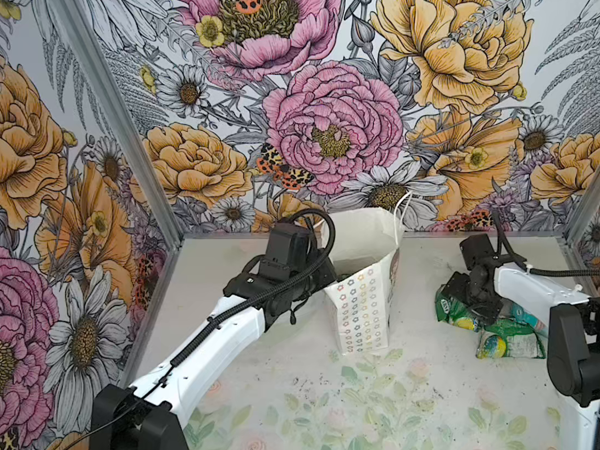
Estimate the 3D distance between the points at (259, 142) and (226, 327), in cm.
65.4
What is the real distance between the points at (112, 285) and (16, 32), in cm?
50.3
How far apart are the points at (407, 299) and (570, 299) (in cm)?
50.0
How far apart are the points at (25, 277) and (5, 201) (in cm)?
12.7
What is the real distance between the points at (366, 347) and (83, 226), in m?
0.655
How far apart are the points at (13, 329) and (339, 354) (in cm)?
61.1
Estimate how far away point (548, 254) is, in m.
1.238
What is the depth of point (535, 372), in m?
0.960
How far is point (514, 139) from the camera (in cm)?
104.4
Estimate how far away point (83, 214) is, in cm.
86.5
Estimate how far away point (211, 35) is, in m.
0.854
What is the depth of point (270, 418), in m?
0.894
